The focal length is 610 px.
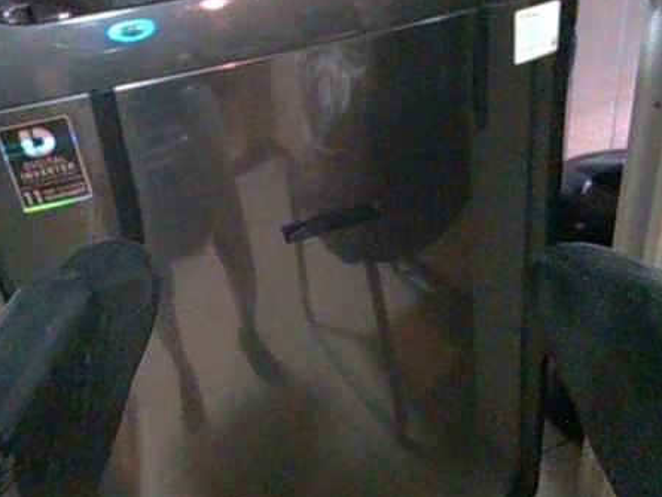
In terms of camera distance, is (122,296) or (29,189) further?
(29,189)

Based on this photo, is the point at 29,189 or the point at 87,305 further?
the point at 29,189

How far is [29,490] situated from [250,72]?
14.42 inches

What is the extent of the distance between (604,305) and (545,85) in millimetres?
503

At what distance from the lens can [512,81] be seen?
514mm

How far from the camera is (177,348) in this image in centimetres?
45.8

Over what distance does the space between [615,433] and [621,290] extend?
0.019m

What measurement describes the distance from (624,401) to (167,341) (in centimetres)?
40.5

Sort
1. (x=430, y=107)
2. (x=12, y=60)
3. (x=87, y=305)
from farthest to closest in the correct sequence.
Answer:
1. (x=430, y=107)
2. (x=12, y=60)
3. (x=87, y=305)

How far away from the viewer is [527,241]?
2.018ft

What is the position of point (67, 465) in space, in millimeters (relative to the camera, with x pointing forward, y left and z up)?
(70, 31, -25)

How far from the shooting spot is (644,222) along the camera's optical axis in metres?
0.593

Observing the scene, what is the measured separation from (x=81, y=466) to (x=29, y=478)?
0.011 m

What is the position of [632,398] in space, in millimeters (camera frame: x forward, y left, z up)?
(79, -38, -19)

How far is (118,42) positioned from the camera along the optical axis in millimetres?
360

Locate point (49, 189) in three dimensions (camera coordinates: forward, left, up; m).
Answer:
(0.367, 0.178, 0.037)

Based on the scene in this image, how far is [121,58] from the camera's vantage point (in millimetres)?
361

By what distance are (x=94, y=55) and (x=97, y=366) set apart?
1.082 feet

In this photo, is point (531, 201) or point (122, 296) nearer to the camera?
point (122, 296)

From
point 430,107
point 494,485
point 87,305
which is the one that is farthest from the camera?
point 494,485

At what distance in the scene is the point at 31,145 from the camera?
0.354 m

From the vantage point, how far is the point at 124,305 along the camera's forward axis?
85 millimetres

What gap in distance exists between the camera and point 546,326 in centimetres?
10.1
